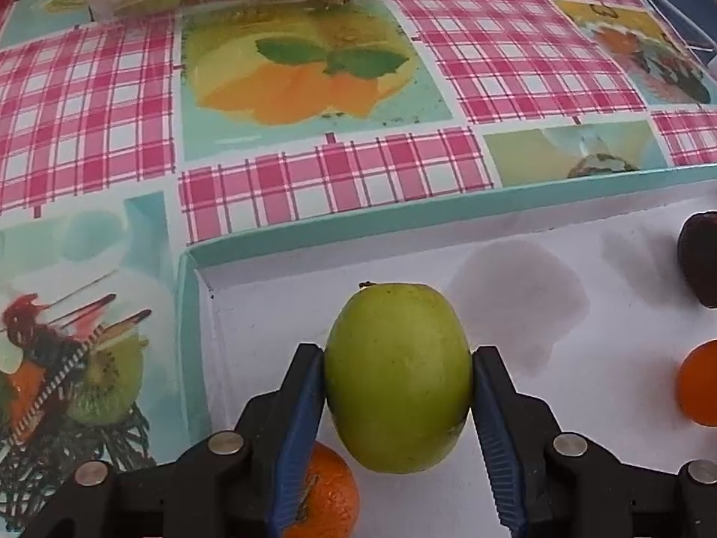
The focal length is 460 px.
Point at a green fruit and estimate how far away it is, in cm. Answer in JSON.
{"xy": [397, 375], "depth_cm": 9.8}
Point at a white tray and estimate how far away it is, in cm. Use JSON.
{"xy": [340, 236], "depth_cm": 14.3}
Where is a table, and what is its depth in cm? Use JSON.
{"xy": [70, 105], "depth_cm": 16.3}
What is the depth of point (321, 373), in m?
0.11
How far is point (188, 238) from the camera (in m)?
0.15
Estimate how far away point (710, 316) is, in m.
0.18
